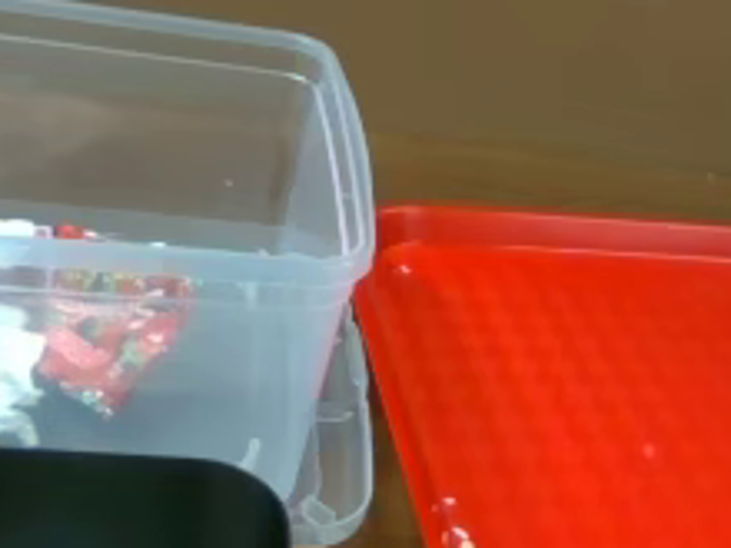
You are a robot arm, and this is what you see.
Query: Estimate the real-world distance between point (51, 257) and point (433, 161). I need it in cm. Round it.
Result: 35 centimetres
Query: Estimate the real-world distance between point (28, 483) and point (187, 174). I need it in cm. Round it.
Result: 19 centimetres
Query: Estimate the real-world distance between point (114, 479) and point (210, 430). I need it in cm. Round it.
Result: 3 centimetres
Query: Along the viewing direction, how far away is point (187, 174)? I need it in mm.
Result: 467 millimetres
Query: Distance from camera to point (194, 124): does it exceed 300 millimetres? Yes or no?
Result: yes
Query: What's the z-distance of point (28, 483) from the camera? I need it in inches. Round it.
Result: 12 inches
